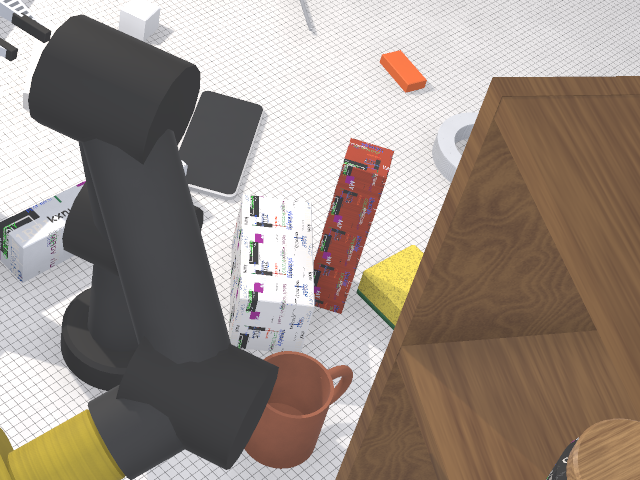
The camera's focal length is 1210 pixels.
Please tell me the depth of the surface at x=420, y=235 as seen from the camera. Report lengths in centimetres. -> 130 cm or so.
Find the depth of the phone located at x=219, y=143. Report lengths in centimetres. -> Its depth is about 132 cm.
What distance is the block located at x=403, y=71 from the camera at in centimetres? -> 146 cm or so.
